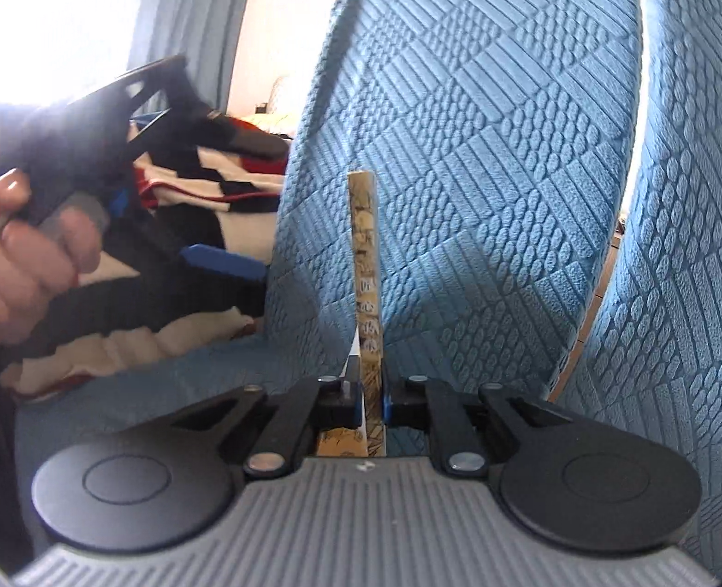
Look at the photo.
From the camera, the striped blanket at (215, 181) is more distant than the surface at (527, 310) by 22.8 centimetres.
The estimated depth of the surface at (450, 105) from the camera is 23.0 centimetres.
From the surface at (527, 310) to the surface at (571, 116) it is 13.4 centimetres.
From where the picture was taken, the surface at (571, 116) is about 16.6 centimetres away.
